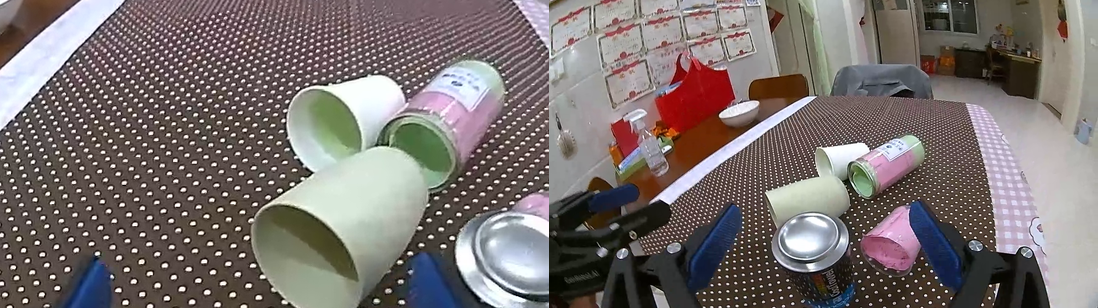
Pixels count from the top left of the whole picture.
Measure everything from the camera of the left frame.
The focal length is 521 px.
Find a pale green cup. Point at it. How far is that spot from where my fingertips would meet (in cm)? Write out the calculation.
Where the fingertips would meet: pixel (257, 263), depth ≈ 13.1 cm
Pale green cup: pixel (339, 230), depth ≈ 26.0 cm
Forward = object depth - fingertip depth = 26.0 - 13.1 = 12.9 cm
Right of the fingertips ≈ 4.2 cm
Down from the fingertips ≈ 1.8 cm
Straight-line distance = √(forward² + right² + down²) = √(12.9² + 4.2² + 1.8²) = 13.7 cm
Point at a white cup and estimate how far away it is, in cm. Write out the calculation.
Pixel: (344, 121)
Edge pixels: (288, 139), (401, 89)
Size in pixels = √((401 - 288)² + (139 - 89)²) = 124 px
Real size ≈ 10.2 cm
Distance = focal length · real size / size in pixels = 521 · 10.2 / 124 = 42.9 cm
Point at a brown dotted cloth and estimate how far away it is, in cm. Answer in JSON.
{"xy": [171, 103], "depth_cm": 49.5}
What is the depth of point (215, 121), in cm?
47.3
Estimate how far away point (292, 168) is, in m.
0.416
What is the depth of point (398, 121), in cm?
38.0
